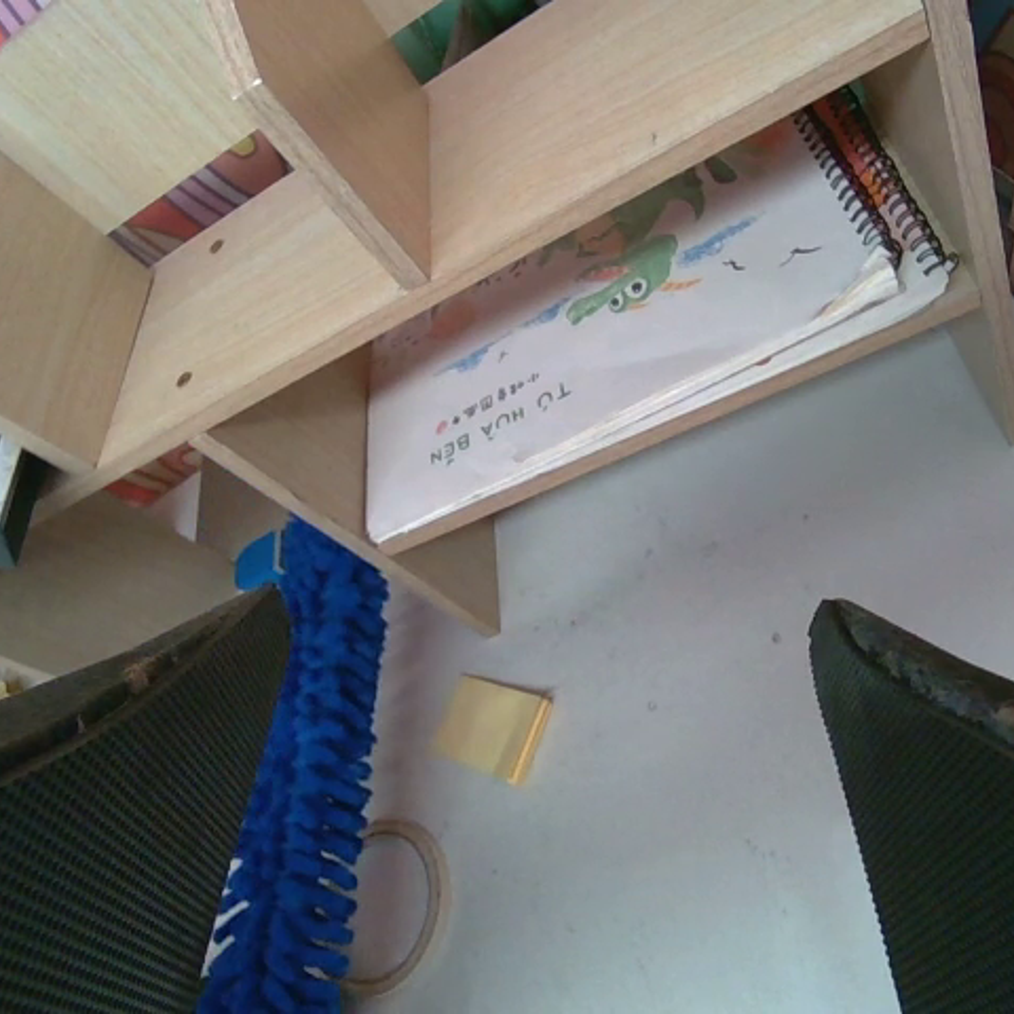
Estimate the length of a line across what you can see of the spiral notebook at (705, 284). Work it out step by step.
Actual size ≈ 29.8 cm
Edges: (368, 447), (905, 189)
Apparent size = √((905 − 368)² + (447 − 189)²) = 596 px
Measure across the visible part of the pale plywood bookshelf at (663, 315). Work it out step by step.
Actual size ≈ 41.1 cm
Edges: (142, 315), (1006, 315)
Apparent size = 1006 − 142 = 864 px
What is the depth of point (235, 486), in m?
0.754
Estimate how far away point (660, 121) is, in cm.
28.5
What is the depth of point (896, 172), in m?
0.376
